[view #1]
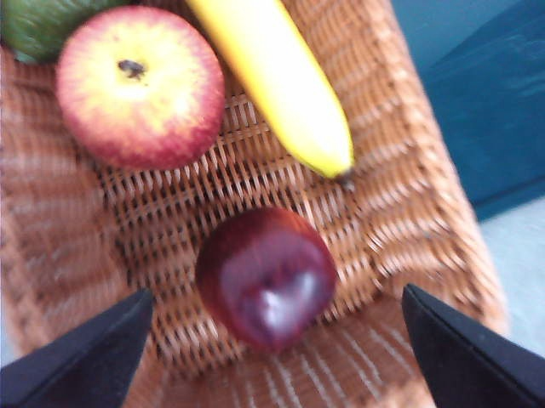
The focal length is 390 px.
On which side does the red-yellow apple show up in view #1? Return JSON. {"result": "left"}
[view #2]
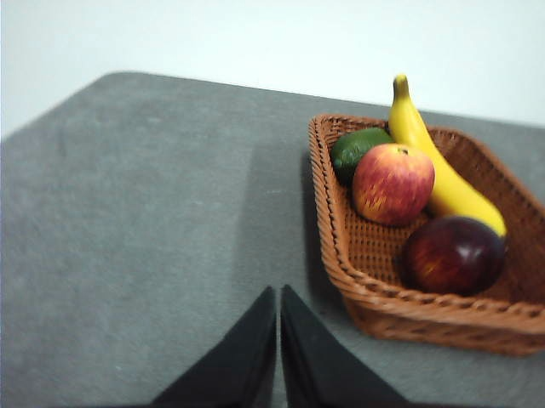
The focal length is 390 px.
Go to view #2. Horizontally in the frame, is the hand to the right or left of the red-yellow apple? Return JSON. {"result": "left"}
